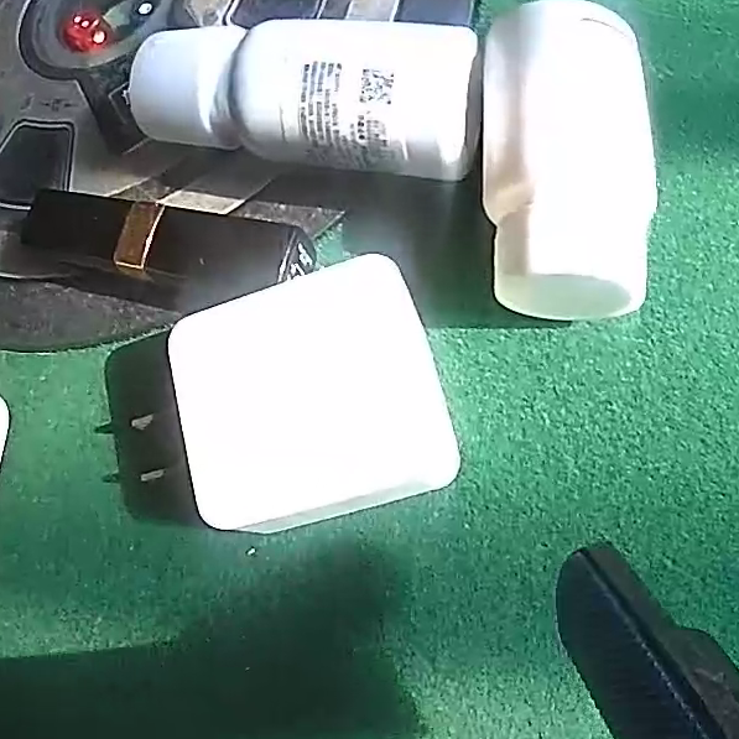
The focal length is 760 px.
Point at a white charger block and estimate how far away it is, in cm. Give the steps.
Pixel: (306, 386)
Endpoints: (182, 435), (434, 362)
Apparent size = √((434 − 182)² + (435 − 362)²) = 262 px
Real size ≈ 5.1 cm
Distance = focal length × real size ÷ apparent size = 760 × 5.1 ÷ 262 = 14.8 cm
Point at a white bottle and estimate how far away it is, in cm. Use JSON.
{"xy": [567, 129], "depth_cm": 13.0}
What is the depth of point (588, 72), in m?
0.131
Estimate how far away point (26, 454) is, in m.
0.188
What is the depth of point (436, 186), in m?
0.172
